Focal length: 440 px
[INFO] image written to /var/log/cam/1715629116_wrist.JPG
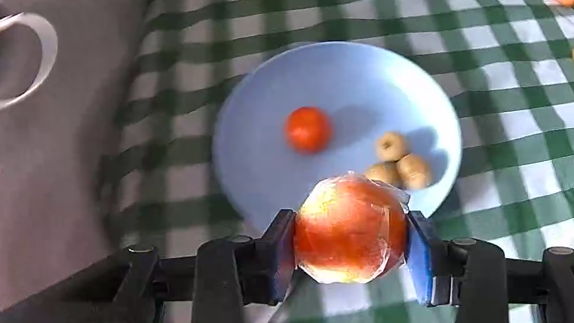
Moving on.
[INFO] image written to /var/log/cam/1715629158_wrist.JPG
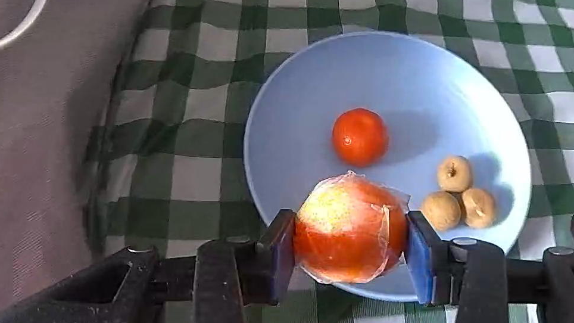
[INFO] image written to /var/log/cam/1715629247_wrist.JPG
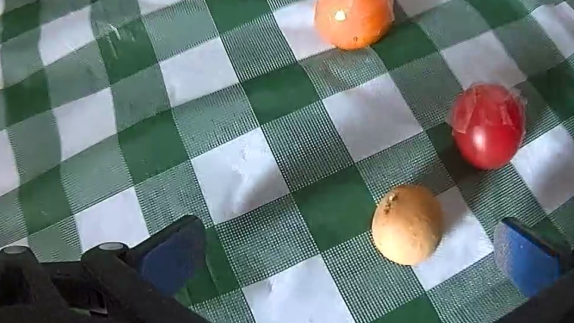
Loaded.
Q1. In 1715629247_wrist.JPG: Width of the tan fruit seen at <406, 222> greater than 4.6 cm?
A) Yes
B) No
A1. B)

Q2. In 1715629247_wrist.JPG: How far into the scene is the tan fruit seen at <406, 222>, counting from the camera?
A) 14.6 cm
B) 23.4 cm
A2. A)

